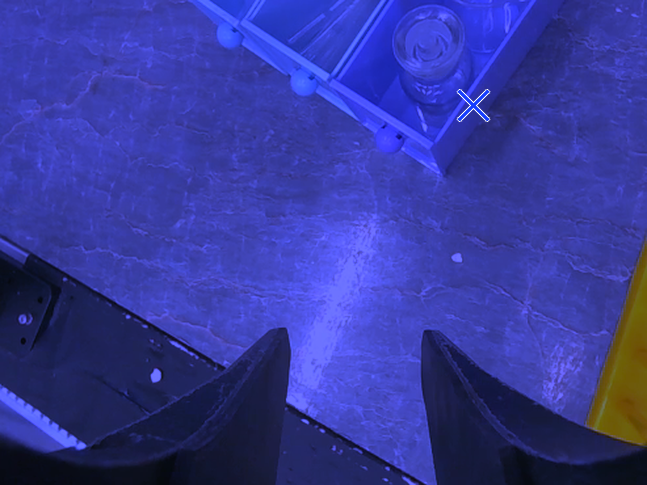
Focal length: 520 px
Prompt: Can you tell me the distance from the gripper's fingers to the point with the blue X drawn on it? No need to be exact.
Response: approximately 21 centimetres

